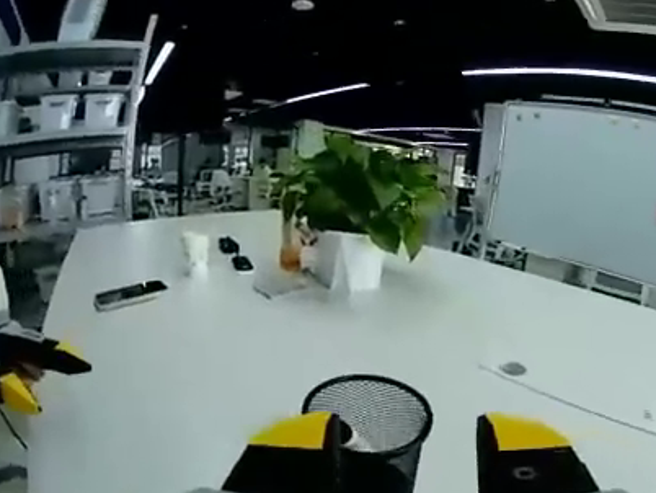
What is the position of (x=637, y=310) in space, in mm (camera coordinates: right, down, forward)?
(765, 158, 591)

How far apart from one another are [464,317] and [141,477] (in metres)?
0.583

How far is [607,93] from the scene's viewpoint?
301.4 cm

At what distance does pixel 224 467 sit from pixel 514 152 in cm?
135.2

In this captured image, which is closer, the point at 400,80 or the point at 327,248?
the point at 327,248

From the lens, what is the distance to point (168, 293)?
676mm

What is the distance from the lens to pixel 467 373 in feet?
1.375

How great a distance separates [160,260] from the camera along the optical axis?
90.9 centimetres

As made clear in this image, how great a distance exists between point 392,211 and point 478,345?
0.298 metres

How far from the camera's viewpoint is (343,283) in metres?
0.730

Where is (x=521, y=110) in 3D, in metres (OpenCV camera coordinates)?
(0.736, -0.557, 1.125)

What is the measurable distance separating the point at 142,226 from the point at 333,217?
1158mm

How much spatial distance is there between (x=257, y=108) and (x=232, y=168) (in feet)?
3.617

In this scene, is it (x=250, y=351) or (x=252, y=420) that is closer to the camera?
(x=252, y=420)

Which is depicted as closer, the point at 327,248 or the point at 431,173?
the point at 431,173

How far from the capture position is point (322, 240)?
75.7cm

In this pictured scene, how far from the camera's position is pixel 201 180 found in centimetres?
536.2

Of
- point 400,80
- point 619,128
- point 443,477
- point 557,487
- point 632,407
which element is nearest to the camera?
point 557,487

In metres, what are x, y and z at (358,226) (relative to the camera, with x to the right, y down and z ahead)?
(0.058, -0.039, 0.664)

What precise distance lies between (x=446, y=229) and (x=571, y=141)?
142.68 inches

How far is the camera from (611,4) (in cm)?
126.8

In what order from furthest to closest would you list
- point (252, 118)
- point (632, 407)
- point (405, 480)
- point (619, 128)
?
point (252, 118) > point (619, 128) > point (632, 407) > point (405, 480)

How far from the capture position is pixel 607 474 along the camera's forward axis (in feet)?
0.641
